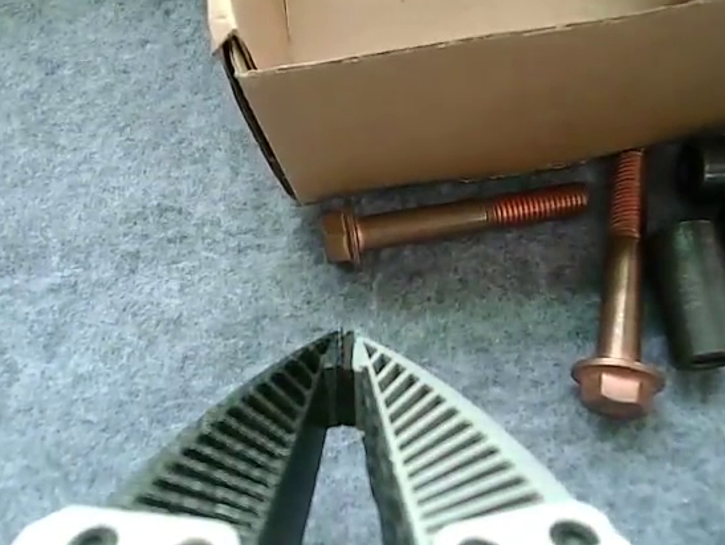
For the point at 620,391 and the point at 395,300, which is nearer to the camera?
the point at 620,391

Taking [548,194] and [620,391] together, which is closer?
[620,391]

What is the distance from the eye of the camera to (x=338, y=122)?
0.422ft

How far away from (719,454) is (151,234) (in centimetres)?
15.2

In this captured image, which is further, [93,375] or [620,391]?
[93,375]

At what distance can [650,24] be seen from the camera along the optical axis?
0.114m

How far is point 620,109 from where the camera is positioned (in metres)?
0.141

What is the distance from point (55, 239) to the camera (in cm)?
17.1

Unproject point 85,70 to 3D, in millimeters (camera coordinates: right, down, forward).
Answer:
(-88, -64, 190)

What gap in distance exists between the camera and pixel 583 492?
13.6 cm

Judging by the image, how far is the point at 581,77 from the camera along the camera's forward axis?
12.7 centimetres

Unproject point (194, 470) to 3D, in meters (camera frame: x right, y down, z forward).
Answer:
(-0.023, 0.027, 0.085)

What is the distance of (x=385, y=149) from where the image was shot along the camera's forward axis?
142mm

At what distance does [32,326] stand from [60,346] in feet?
0.035

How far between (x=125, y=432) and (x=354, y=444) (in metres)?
0.057

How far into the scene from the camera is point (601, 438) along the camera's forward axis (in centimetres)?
14.0

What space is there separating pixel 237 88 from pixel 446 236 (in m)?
0.067
